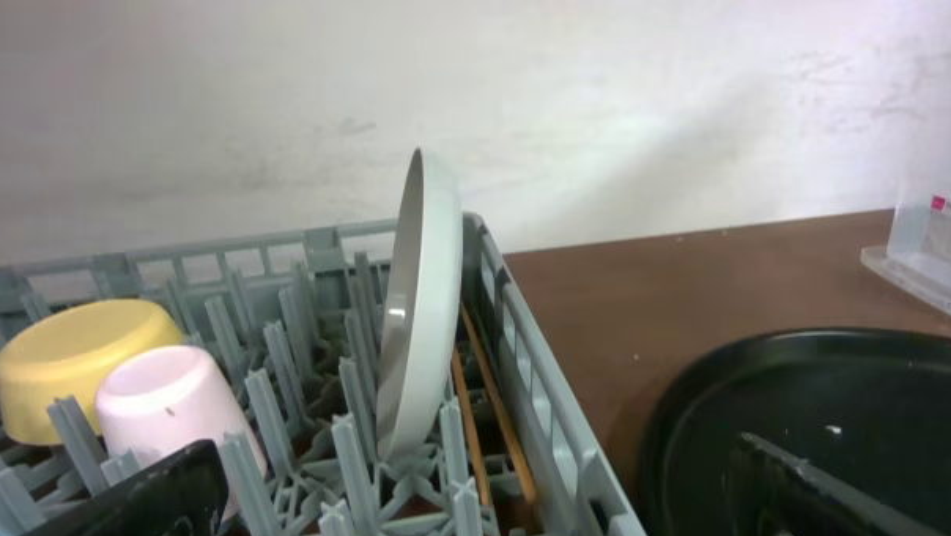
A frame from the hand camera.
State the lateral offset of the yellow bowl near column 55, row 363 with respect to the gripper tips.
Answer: Roughly 258 mm left.
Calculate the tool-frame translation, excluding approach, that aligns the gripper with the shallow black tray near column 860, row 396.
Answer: Go 278 mm right and 163 mm down.
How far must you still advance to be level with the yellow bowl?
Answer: Something like 185 mm.
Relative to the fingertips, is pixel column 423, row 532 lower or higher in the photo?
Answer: In the photo, pixel column 423, row 532 appears lower than the fingertips.
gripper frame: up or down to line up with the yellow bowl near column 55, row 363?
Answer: Move down.
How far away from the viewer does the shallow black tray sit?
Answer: 368 mm.
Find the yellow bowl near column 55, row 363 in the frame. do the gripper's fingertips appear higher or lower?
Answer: The gripper's fingertips are lower in the frame.
